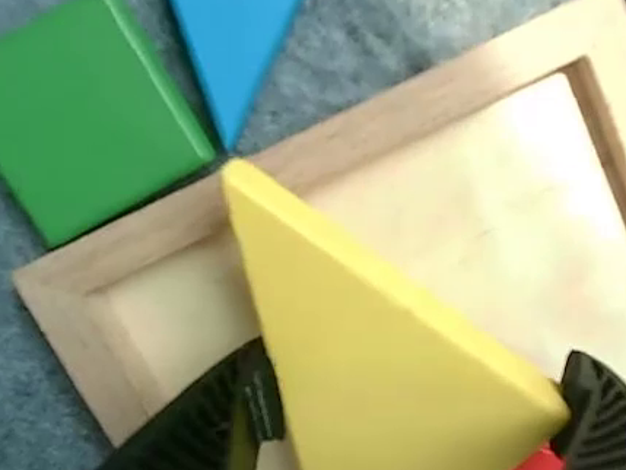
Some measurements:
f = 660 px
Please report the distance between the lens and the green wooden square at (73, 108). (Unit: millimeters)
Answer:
From where the picture was taken, the green wooden square at (73, 108) is about 118mm away.
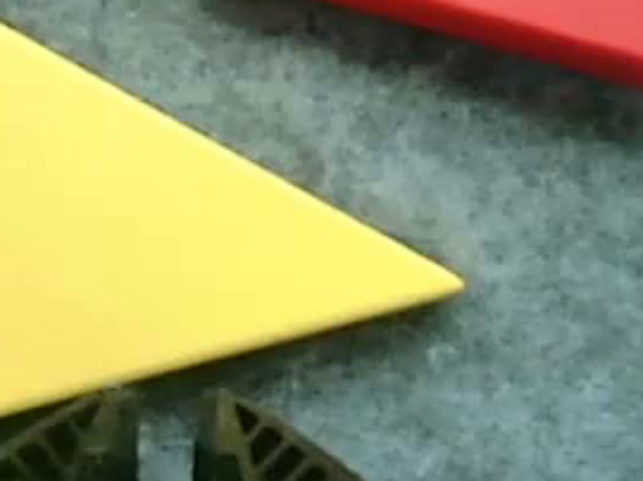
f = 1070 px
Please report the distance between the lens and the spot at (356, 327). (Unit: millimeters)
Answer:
From where the picture was taken, the spot at (356, 327) is about 137mm away.
